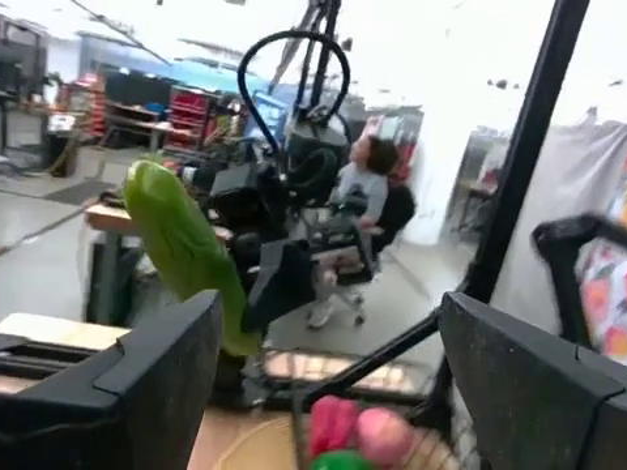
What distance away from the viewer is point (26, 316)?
743 millimetres

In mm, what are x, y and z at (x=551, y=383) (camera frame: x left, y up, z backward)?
(-38, -24, -68)

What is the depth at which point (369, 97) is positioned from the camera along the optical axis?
497.5cm

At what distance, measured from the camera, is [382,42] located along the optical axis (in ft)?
15.860

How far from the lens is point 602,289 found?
7.882 feet

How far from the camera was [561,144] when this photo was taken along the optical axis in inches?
111.14

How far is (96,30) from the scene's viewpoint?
4873 millimetres

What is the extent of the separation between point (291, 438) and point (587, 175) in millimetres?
2706

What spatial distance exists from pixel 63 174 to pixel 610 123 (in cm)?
552.8

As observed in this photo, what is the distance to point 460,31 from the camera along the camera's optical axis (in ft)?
15.180

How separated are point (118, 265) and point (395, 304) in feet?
7.799

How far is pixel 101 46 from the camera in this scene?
16.160 ft

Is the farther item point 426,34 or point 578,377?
point 426,34

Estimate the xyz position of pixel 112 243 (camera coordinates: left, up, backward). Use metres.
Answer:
(0.869, -0.037, -1.802)

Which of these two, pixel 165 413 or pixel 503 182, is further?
pixel 503 182

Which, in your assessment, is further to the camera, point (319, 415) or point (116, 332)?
point (116, 332)

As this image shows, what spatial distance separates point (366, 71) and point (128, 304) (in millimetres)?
3883
